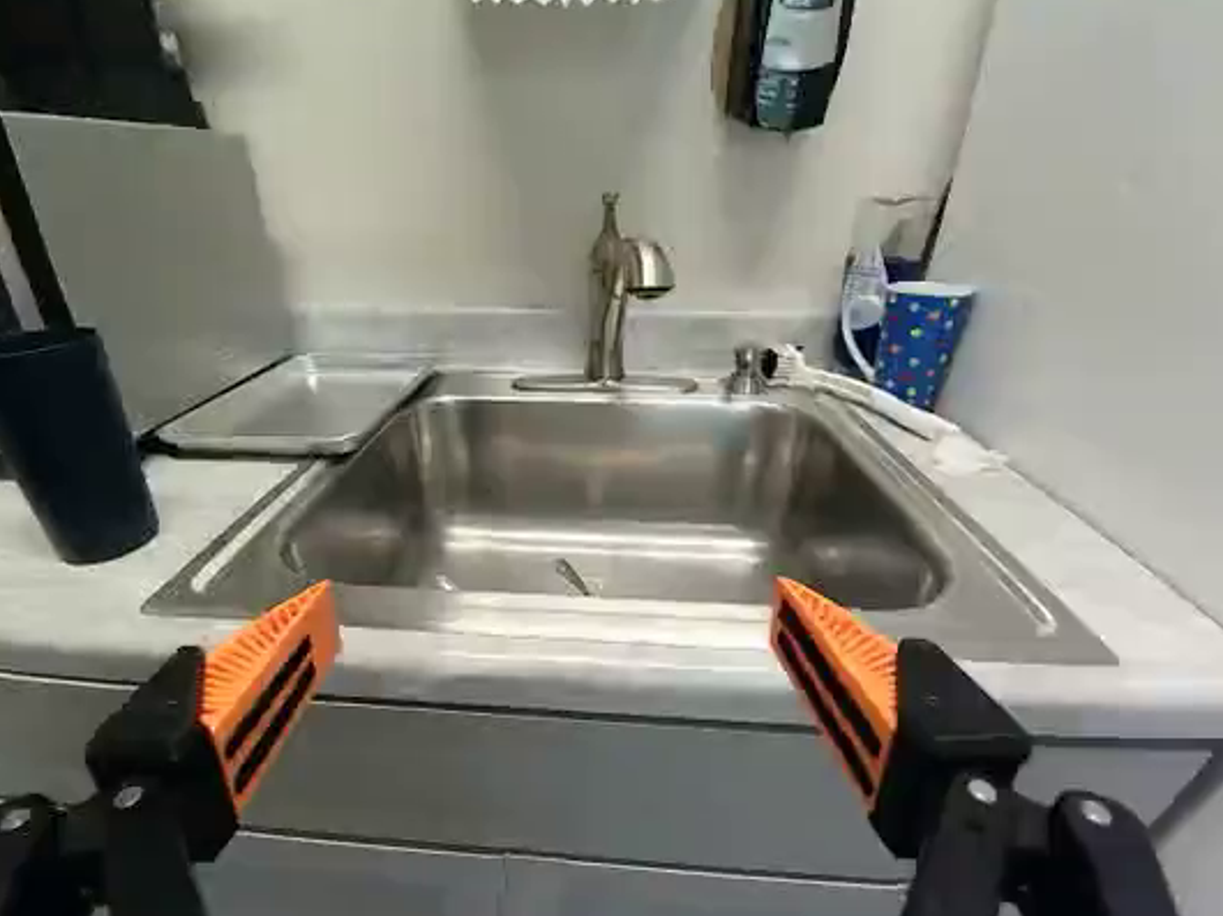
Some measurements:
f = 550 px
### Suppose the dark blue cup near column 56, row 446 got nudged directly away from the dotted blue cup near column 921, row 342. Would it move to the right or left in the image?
Left

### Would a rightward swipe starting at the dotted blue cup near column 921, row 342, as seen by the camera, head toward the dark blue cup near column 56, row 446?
No

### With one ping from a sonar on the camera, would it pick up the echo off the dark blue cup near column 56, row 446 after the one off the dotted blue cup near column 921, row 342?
No

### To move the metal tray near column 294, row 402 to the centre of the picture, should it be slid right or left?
Right

